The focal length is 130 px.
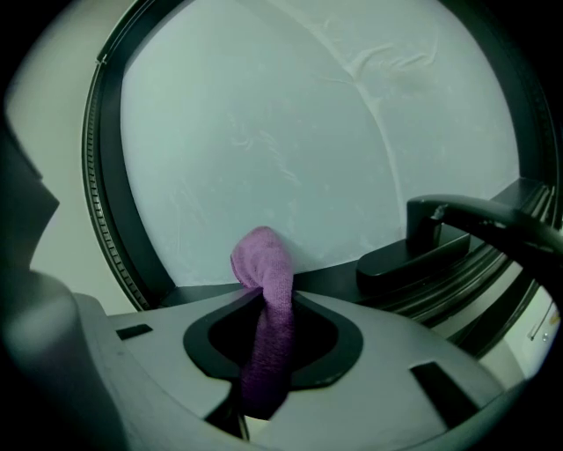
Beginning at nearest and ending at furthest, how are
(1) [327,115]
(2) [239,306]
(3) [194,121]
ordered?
(2) [239,306]
(1) [327,115]
(3) [194,121]

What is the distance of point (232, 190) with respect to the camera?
5.28 inches

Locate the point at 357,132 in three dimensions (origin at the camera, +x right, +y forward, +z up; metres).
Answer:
(0.066, 0.093, 0.080)

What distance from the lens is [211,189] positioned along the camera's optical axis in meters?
0.14

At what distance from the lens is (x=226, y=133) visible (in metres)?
0.12

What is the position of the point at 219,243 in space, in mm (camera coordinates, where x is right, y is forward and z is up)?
(-80, 160, -24)

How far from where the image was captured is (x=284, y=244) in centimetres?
13.9

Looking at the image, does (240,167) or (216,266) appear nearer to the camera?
(240,167)

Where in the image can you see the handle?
[413,251]

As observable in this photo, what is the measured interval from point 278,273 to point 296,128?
12.6 centimetres

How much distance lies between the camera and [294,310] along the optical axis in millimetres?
89

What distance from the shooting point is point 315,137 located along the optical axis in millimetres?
103

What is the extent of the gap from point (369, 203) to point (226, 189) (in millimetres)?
145

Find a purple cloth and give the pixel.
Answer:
(262,265)

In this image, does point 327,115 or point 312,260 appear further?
point 312,260

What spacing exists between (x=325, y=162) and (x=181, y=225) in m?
0.20

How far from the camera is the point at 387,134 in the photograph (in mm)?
86

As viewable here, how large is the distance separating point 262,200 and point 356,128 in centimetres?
11.0

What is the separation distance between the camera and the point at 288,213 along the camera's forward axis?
129 millimetres
